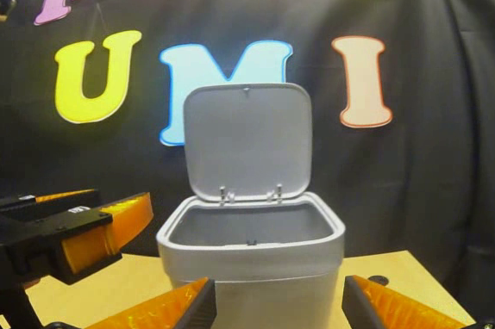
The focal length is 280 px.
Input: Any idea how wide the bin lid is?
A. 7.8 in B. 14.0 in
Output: A. 7.8 in
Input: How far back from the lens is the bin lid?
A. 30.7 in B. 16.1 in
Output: B. 16.1 in
